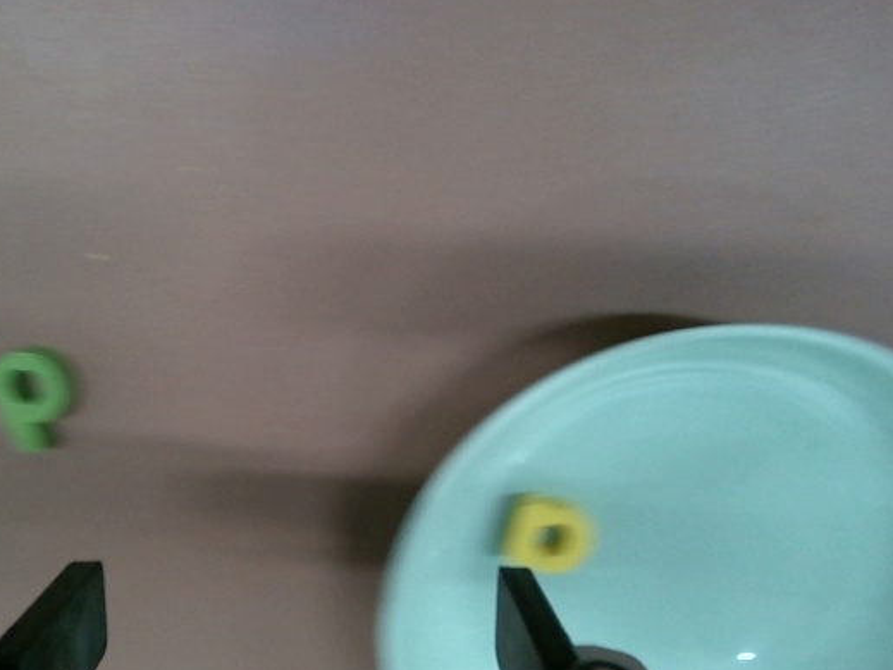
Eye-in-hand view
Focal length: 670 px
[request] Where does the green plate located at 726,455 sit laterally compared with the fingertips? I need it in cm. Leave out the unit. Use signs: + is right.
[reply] 13.2
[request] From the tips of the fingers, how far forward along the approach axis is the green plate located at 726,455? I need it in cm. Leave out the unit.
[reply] 4.9
